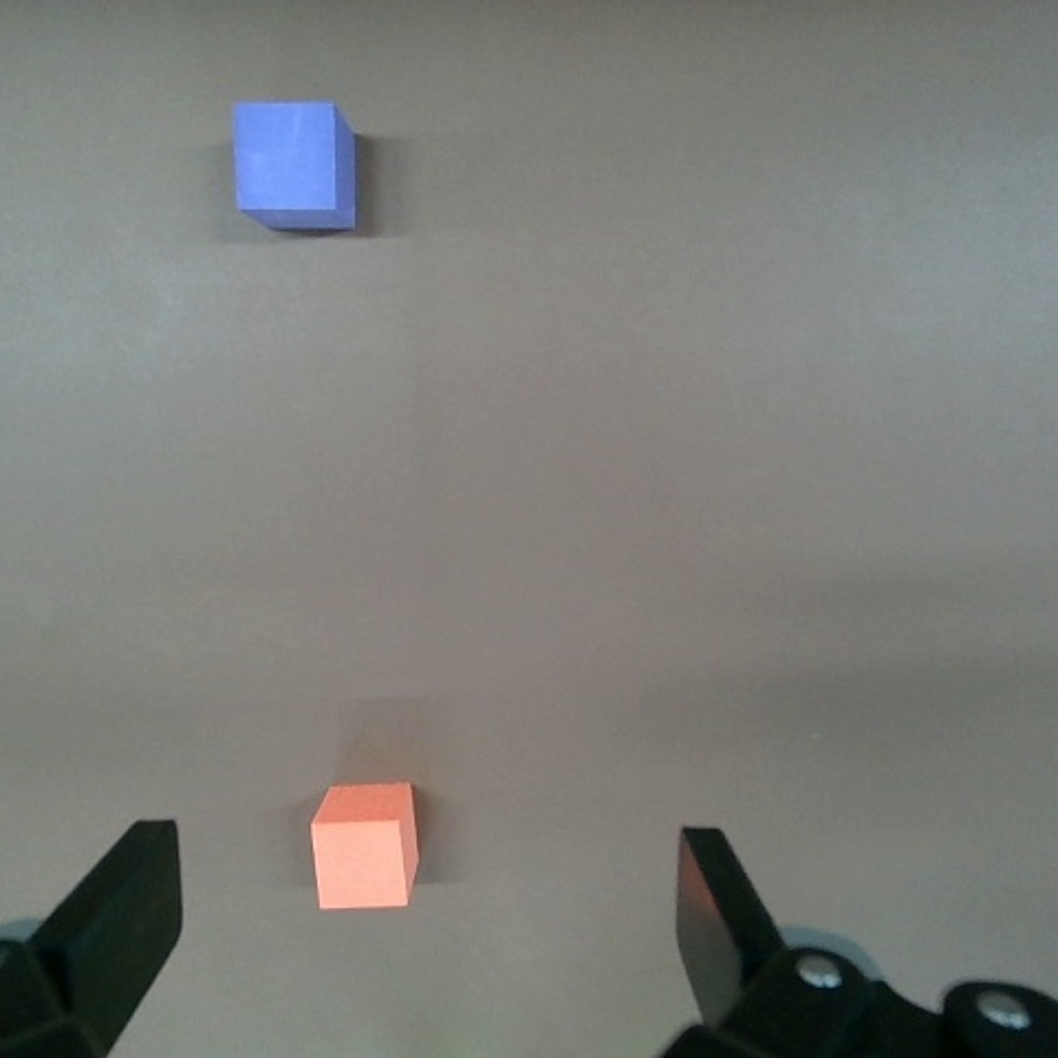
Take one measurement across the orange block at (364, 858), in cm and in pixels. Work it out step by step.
True span ≈ 8.2 cm
Opposite edges: (364, 785), (364, 909)
Apparent span = 909 - 785 = 124 px
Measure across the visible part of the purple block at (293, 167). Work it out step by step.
True span ≈ 7.3 cm
Opposite edges: (234, 167), (355, 167)
Apparent span = 355 - 234 = 121 px
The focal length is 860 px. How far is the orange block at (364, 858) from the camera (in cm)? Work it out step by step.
Distance = focal length × true span / apparent span = 860 × 8.2 / 124 = 56.9 cm
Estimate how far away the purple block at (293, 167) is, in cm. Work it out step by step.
Distance = focal length × true span / apparent span = 860 × 7.3 / 121 = 51.9 cm
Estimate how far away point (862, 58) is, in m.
0.54
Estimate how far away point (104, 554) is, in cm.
60.3
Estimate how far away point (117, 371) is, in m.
0.58
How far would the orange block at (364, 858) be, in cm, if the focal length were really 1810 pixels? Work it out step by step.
Distance = focal length × true span / apparent span = 1810 × 8.2 / 124 = 119.7 cm
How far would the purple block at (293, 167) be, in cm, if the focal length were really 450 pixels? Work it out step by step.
Distance = focal length × true span / apparent span = 450 × 7.3 / 121 = 27.1 cm
